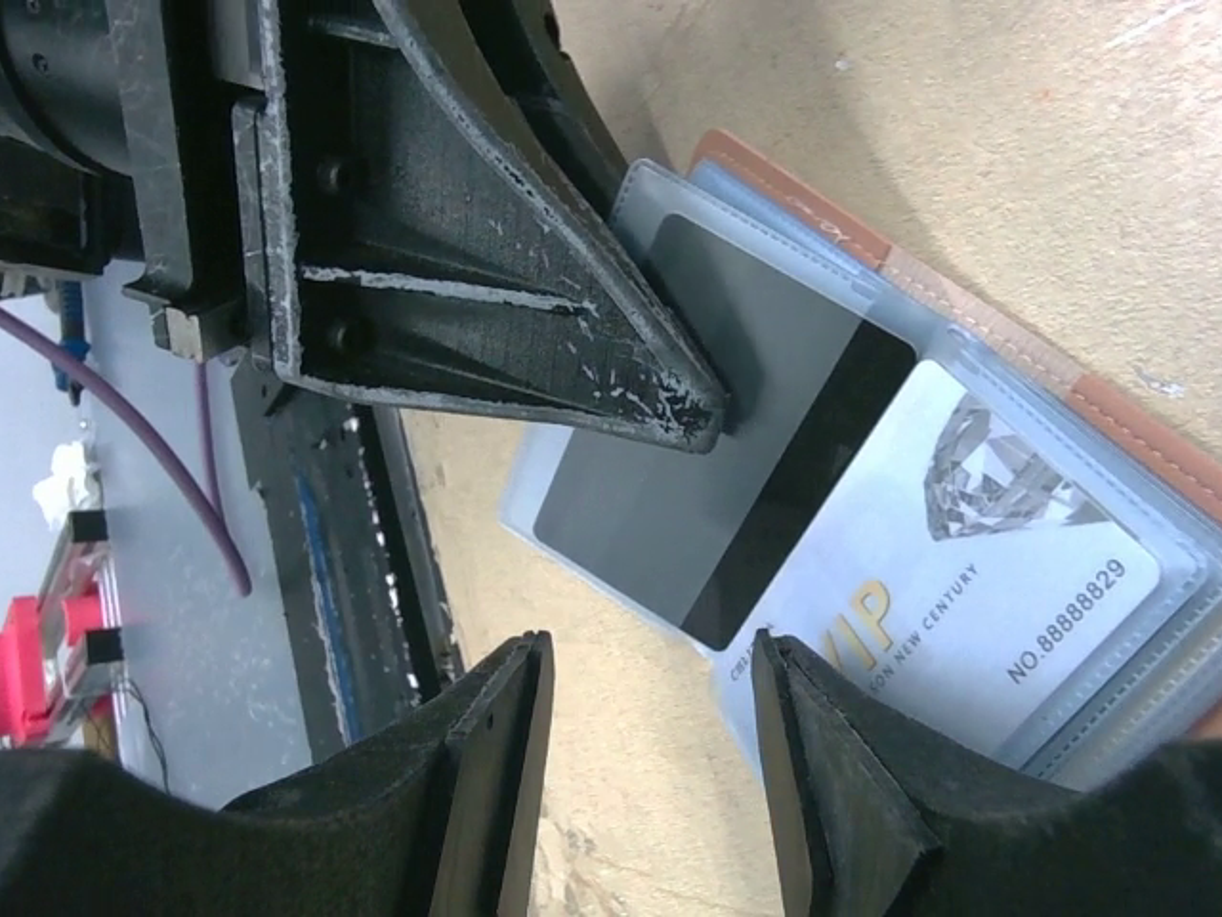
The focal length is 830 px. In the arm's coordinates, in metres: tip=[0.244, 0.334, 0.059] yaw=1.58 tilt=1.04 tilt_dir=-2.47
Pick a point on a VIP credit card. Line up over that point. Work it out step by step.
VIP credit card: at (967, 574)
Spot straight below the gripper: (767, 590)
Gap right in the image ≈ 0.044 m
Gap up in the image ≈ 0.010 m
Image right, in the arm's axes = (cos(yaw), sin(yaw)) = (cos(1.58), sin(1.58)) = (-0.009, 1.000)
Image up, in the arm's axes = (-sin(yaw), cos(yaw)) = (-1.000, -0.009)
Move = gap right × image right + gap up × image up = 0.044 × (-0.009, 1.000) + 0.010 × (-1.000, -0.009) = (-0.010, 0.044) m
New position = tip + move = (0.244, 0.334) + (-0.010, 0.044) = (0.234, 0.378) m
Distance to move = √((-0.010)² + 0.044²) = 0.045 m
Already lined up (within 0.02 m)? 0.045 ≥ 0.02, so no
